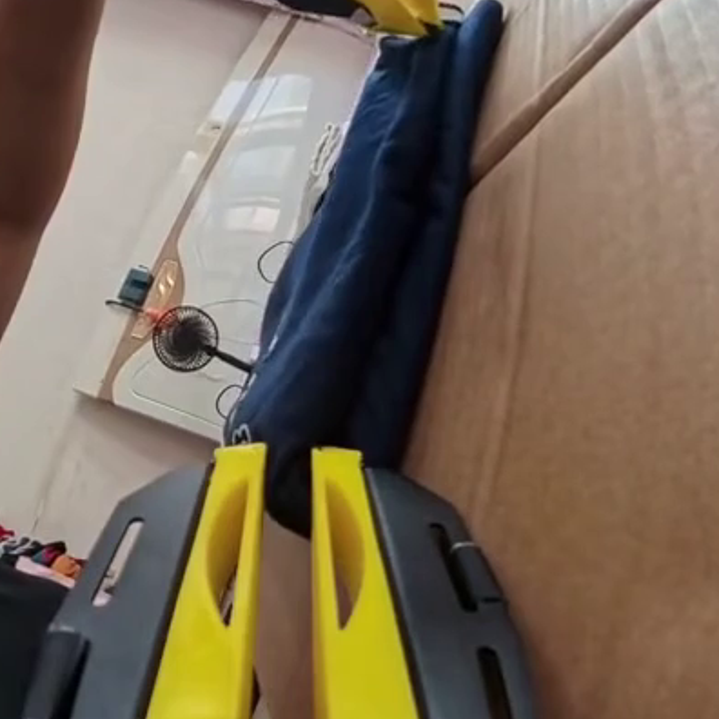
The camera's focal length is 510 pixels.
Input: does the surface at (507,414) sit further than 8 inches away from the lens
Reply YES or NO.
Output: NO
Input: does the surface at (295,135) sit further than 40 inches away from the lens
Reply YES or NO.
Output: YES
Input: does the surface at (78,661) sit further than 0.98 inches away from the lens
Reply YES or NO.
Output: YES
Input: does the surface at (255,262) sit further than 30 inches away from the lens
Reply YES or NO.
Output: YES
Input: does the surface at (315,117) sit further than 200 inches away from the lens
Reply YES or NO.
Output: NO
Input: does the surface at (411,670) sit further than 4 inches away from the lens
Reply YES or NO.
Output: NO
